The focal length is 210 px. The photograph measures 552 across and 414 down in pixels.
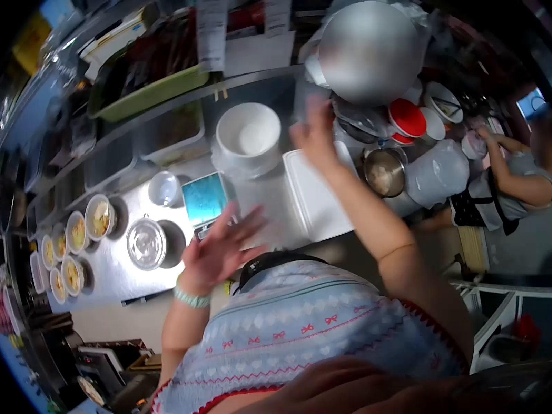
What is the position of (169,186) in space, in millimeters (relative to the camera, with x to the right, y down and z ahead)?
(-354, -68, 639)

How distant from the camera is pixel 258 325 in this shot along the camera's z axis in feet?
0.868

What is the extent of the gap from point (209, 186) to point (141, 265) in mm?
340

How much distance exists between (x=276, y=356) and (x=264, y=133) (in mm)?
511

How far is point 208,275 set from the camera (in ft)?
1.031

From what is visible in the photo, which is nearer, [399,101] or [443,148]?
[443,148]

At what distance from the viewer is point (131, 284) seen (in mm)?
623

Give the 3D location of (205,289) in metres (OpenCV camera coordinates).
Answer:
(-0.122, 0.139, 0.328)

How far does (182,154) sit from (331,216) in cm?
53.1

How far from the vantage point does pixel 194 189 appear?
24.83 inches

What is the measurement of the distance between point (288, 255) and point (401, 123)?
0.593m

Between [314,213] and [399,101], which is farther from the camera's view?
[399,101]

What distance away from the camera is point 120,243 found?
0.635 meters

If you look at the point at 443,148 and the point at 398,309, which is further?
the point at 443,148

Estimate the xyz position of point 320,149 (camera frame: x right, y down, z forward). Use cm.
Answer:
(8.5, -11.1, 39.5)

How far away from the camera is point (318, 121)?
1.272ft

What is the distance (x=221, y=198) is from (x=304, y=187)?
0.253m

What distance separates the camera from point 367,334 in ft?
0.624

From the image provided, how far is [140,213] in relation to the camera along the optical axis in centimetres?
65.8

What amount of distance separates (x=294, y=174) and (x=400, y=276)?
1.253 ft

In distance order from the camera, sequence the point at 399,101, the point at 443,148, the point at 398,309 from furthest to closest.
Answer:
the point at 399,101 > the point at 443,148 > the point at 398,309

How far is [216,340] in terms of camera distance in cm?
25.3

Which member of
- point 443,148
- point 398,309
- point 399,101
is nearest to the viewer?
point 398,309
